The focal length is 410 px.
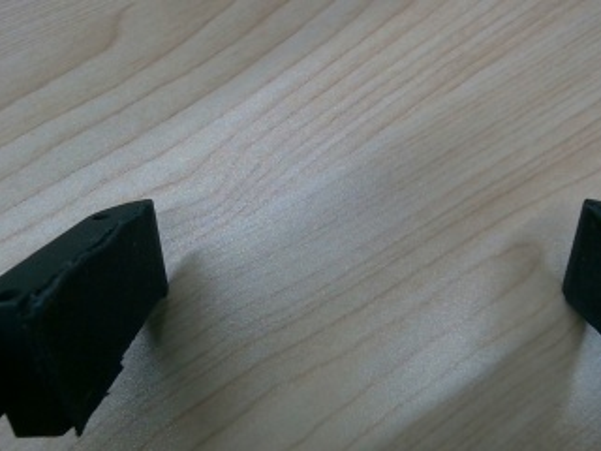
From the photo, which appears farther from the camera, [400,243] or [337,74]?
[337,74]

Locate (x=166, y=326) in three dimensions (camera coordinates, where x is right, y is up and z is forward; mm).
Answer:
(-31, -23, 97)

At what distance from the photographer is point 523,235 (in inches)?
3.87

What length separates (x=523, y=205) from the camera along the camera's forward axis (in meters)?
0.101

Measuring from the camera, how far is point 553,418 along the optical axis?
83 millimetres

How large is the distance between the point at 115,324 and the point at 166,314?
0.026 m

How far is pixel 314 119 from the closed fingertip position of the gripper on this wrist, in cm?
4.1

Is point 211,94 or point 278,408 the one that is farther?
point 211,94

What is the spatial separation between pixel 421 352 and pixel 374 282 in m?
0.019

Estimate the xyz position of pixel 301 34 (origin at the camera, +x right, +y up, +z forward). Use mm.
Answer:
(1, 59, 127)

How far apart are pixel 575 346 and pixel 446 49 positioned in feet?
0.298

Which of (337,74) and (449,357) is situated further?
(337,74)

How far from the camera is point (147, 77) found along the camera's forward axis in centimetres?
12.4

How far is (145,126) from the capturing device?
0.117 meters

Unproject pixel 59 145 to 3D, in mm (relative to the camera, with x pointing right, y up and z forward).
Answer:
(-65, 22, 117)

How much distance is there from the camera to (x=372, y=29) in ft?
0.416

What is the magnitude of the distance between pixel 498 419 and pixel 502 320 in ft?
0.071

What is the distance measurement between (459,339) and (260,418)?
47 mm

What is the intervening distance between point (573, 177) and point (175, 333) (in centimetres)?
10.9

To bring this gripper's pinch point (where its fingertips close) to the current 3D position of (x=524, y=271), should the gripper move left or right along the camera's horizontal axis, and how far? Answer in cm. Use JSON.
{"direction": "right", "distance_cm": 3.5}

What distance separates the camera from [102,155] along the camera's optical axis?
11.5cm

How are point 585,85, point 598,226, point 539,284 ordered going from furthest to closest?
1. point 585,85
2. point 539,284
3. point 598,226

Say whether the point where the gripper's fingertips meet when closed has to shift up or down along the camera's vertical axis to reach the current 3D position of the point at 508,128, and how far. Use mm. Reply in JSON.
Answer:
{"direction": "up", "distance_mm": 35}

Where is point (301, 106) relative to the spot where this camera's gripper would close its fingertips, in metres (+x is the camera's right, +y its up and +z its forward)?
(-0.019, 0.042, 0.005)

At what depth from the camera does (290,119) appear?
11.5cm

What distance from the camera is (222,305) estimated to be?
97 millimetres

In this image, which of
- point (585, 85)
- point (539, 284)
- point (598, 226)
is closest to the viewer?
point (598, 226)
